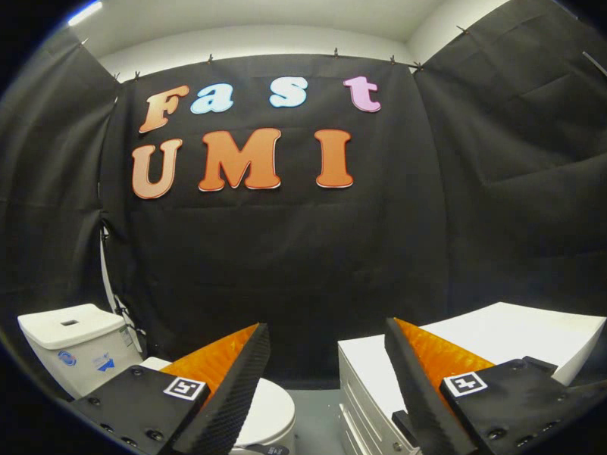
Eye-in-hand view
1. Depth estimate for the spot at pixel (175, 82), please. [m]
1.152 metres
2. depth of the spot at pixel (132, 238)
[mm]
1140 millimetres
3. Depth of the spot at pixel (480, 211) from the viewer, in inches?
36.5 inches
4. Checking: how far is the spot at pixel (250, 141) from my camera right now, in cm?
111.7 centimetres
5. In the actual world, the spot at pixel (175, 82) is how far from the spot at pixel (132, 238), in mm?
1109 millimetres
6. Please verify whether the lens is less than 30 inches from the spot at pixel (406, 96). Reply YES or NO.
NO
